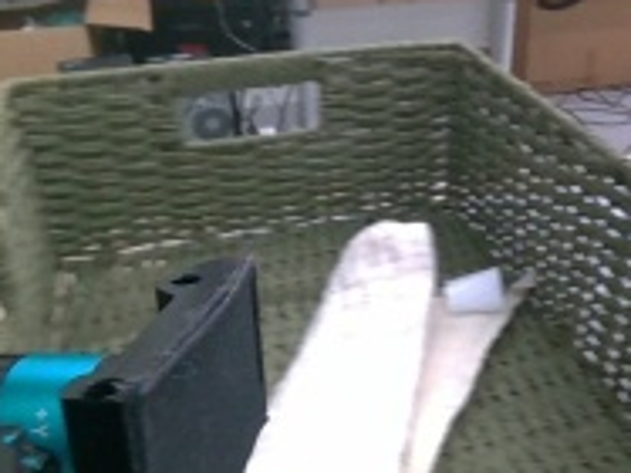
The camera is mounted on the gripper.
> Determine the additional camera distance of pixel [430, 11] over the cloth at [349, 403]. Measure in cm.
169.8
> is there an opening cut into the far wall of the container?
Yes, there's a rectangular opening near the top of the far wall.
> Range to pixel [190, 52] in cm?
268.8
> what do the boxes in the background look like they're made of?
They look like brown cardboard.
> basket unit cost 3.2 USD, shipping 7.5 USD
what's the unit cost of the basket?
3.2 USD
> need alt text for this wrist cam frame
A black and teal gripper part reaches into a green woven basket holding a long whitish item and a small white piece.
